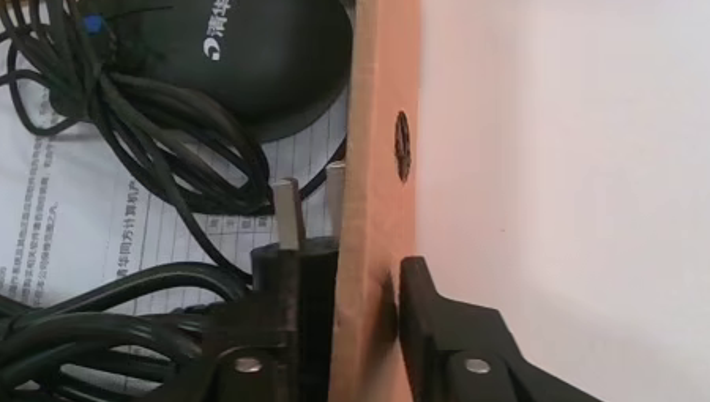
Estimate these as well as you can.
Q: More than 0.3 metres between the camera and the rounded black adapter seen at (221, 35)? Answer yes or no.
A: no
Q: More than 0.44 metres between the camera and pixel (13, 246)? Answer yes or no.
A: no
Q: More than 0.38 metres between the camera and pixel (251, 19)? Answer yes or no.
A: no
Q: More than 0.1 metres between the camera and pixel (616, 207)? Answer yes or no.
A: yes
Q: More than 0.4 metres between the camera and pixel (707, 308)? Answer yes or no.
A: no
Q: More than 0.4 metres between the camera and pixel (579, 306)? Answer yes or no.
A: no
